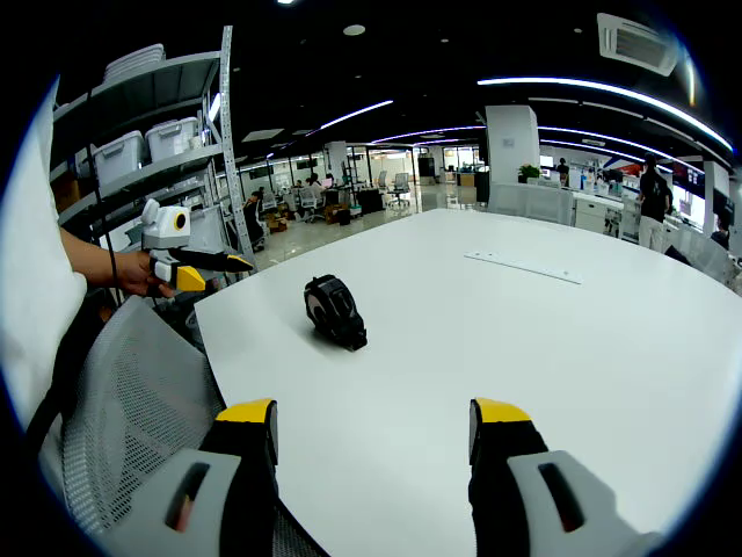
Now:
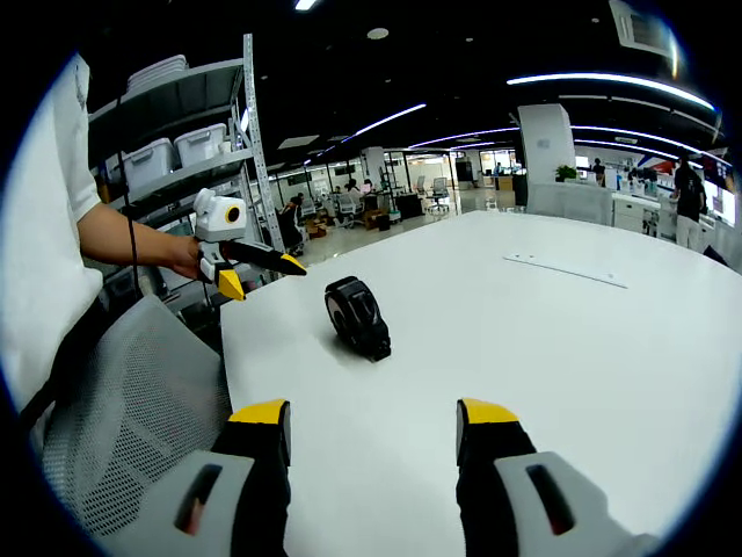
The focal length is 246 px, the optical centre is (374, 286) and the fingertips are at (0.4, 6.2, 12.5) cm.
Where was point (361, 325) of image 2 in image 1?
[340, 319]
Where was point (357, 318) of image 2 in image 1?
[337, 313]
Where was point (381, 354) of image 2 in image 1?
[359, 344]
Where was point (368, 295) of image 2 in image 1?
[345, 291]
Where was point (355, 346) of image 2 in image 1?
[335, 338]
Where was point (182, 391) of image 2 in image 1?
[174, 390]
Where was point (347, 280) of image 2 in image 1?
[325, 278]
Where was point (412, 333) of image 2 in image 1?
[387, 327]
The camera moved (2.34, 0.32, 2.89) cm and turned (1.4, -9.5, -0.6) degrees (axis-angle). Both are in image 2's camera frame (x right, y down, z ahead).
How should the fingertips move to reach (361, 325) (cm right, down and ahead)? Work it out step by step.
Same point in image 1: (340, 319)
Lens distortion: small
With the camera's turn undone = (340, 319) rotated by (-1.4, 9.5, 0.6) degrees = (381, 325)
Parallax in x = 381 − 361 = 20 px
Pixels from centre = 381 − 374 = 7 px
Depth = (focal length × move right − pixels from centre × move ahead) ÷ parallax = (246 × 2.34 − 7 × 2.89) ÷ 20 = (575.64 − 20.23) ÷ 20 = 555.41 ÷ 20 = 27.8 cm
Right of the camera = (x − centre x) × depth ÷ focal length = (361 − 374) × 27.8 ÷ 246 = -1.5 cm
Down from the camera = (y − centre y) × depth ÷ focal length = (325 − 286) × 27.8 ÷ 246 = 4.4 cm
Offset = (right, down, depth) − fingertips = (-1.5, 4.4, 27.8) − (0.4, 6.2, 12.5) = (-1.9, -1.8, 15.3) cm
Between the fingers? no
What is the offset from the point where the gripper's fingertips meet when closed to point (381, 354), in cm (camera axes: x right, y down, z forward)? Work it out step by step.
Same point in image 1: (359, 344)
Lens distortion: small
With the camera's turn undone = (359, 344) rotated by (-1.4, 9.5, 0.6) degrees = (399, 351)
Parallax in x = 399 − 381 = 18 px
Pixels from centre = 399 − 374 = 25 px
Depth = (focal length × move right − pixels from centre × move ahead) ÷ parallax = (246 × 2.34 − 25 × 2.89) ÷ 18 = (575.64 − 72.25) ÷ 18 = 503.39 ÷ 18 = 28.0 cm
Right of the camera ≈ 0.8 cm
Down from the camera ≈ 7.9 cm
Offset = (right, down, depth) − fingertips = (0.8, 7.9, 28.0) − (0.4, 6.2, 12.5) = (0.4, 1.7, 15.5) cm
Between the fingers? no
